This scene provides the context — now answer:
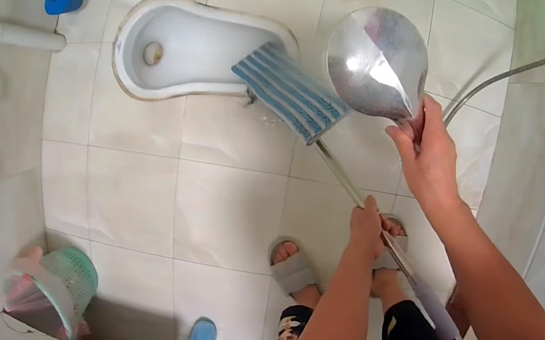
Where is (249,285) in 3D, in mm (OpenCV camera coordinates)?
(-75, 351, 903)

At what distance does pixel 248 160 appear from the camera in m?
0.838

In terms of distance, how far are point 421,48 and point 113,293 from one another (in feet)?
3.594

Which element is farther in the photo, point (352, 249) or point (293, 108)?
point (293, 108)

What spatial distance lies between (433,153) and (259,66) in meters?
0.566

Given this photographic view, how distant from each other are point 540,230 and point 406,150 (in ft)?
1.830

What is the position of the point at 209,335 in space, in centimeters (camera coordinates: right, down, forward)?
(-21.3, 51.9, 87.4)

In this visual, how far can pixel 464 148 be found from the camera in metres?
0.834

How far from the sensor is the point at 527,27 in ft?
2.155

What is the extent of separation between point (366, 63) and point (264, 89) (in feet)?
1.428

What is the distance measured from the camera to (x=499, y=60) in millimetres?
737

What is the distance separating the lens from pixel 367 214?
524 mm

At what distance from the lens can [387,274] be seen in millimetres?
775

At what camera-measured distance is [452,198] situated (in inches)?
12.55

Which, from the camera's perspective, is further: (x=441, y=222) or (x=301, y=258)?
(x=301, y=258)

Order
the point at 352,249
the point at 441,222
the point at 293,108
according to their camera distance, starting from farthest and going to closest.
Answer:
1. the point at 293,108
2. the point at 352,249
3. the point at 441,222

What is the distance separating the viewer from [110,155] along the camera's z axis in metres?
0.831

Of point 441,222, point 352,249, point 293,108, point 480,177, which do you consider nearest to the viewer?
point 441,222

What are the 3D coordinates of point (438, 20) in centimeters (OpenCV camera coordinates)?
(45.8, -44.5, 72.7)

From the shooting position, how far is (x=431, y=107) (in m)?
0.336

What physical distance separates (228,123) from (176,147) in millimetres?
158

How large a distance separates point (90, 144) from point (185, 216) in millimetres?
369
